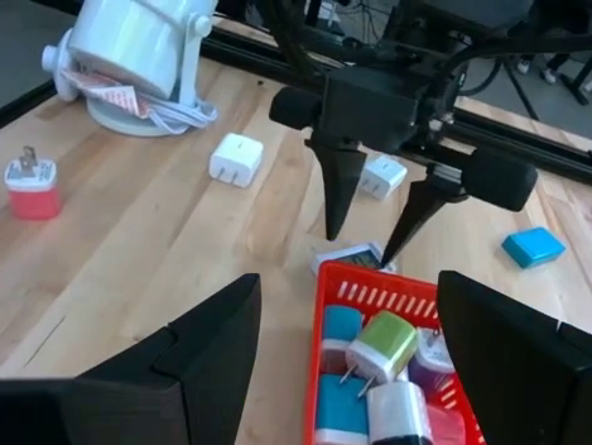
With the gripper opened to 20 mm, will the white charger at (236,158) fit between the fingers?
[A] Yes
[B] No
=> [B] No
